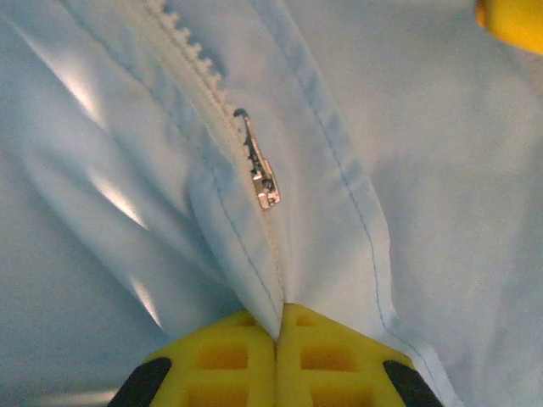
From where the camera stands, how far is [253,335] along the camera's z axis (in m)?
0.073

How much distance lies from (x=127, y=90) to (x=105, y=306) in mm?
56

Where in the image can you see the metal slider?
[264, 174]

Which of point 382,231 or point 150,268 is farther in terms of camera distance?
point 382,231

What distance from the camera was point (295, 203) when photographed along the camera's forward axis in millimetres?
100

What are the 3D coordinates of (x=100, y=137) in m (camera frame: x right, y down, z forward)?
(-0.041, -0.016, 0.078)

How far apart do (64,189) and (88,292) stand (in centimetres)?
2.8

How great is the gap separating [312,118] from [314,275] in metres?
0.050

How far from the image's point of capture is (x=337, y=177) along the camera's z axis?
0.106 metres

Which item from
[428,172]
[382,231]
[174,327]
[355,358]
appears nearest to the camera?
[355,358]

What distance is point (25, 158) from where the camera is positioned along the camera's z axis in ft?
0.255

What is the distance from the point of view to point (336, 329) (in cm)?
7.5

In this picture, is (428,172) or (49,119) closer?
(49,119)

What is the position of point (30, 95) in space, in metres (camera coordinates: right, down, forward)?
(-0.055, -0.024, 0.074)

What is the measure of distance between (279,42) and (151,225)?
0.232ft

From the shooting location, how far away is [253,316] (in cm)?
8.2

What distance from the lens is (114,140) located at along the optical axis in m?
0.078

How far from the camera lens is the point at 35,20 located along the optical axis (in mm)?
70
